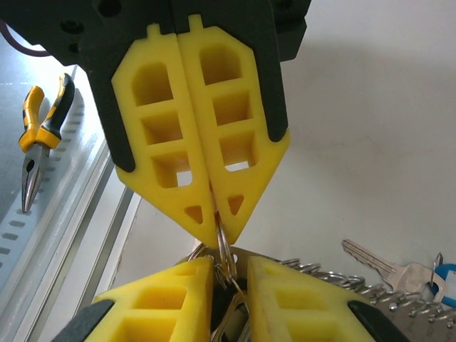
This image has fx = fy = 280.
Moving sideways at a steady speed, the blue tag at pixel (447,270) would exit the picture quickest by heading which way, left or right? right
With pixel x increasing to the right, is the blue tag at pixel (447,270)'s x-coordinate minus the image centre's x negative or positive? positive
